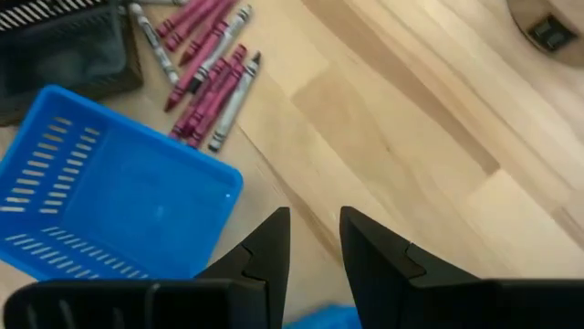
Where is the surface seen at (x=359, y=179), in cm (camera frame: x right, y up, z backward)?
(5.4, -1.0, -23.4)

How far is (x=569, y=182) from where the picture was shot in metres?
0.225

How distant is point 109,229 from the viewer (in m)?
0.237

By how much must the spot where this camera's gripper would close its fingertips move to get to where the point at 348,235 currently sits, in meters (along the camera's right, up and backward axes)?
(0.007, -0.003, 0.016)

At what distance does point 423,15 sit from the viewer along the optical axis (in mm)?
250

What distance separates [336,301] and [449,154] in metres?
0.144

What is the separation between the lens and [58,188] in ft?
0.753

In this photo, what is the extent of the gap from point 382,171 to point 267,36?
150 mm

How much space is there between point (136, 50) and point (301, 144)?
16.4cm

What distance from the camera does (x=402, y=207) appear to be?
229 mm

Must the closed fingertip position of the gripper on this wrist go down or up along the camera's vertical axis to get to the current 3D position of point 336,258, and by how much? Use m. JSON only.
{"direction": "down", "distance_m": 0.051}

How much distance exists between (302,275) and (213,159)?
113 mm

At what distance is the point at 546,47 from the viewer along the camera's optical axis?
9.26 inches

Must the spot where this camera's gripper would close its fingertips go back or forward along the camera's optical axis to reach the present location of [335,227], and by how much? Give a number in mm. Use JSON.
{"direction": "forward", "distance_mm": 121}

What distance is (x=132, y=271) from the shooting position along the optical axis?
222 millimetres

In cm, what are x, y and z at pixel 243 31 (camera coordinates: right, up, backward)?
(-4.2, 11.8, -25.6)

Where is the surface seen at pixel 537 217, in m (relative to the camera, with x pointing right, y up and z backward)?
(0.187, -0.038, -0.223)

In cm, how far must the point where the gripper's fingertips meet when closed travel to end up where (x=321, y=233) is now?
12.6

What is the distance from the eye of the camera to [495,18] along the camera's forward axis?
0.809 ft

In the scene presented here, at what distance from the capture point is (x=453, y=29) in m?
0.247

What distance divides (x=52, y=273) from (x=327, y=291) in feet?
0.602

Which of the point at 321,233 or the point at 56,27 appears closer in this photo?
the point at 321,233

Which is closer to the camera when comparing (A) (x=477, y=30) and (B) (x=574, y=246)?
(B) (x=574, y=246)

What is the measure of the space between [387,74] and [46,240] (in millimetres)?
290
